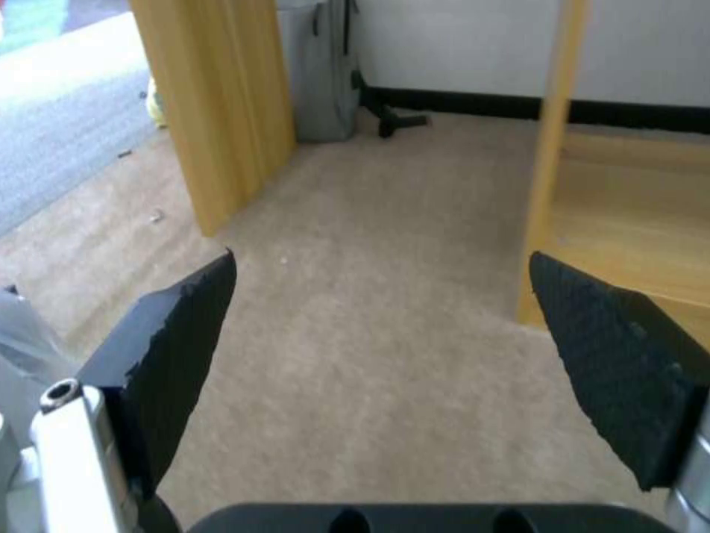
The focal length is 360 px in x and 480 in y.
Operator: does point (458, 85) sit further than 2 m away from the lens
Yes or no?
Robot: no
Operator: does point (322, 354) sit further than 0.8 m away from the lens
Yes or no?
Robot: no
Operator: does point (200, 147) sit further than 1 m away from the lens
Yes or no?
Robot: no
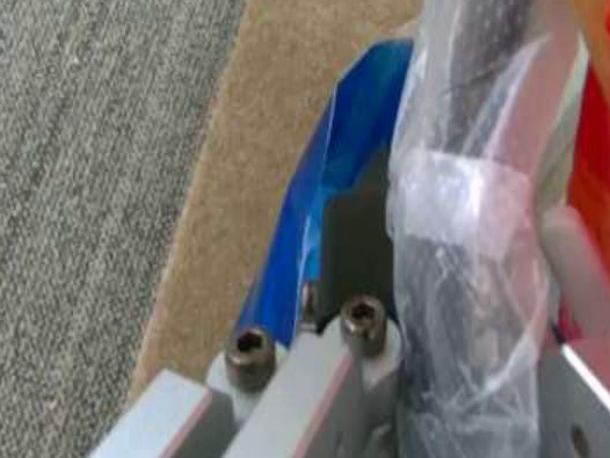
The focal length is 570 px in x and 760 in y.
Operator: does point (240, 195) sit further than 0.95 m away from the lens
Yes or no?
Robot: no
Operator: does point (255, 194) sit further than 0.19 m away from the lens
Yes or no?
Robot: yes
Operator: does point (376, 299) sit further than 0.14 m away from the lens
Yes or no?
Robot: no
